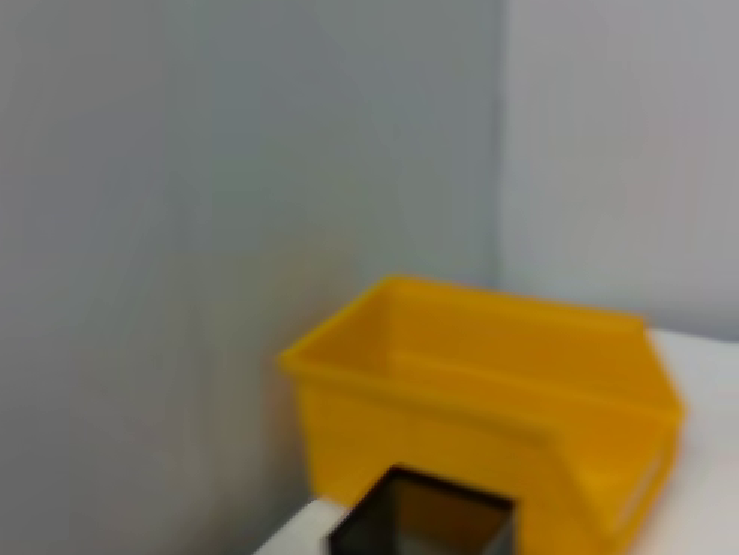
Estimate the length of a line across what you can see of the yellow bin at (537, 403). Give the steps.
Real size ≈ 24.0 cm
Edges: (298, 395), (674, 460)
Size in the image = √((674 - 298)² + (460 - 395)²) = 382 px
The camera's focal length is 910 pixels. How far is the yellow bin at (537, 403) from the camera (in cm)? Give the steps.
Distance from the camera = focal length · real size / size in the image = 910 · 24.0 / 382 = 57.2 cm
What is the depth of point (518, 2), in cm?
78.7
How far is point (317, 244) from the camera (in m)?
0.651
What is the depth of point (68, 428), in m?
0.502
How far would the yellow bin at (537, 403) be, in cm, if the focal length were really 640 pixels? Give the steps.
Distance from the camera = focal length · real size / size in the image = 640 · 24.0 / 382 = 40.2 cm
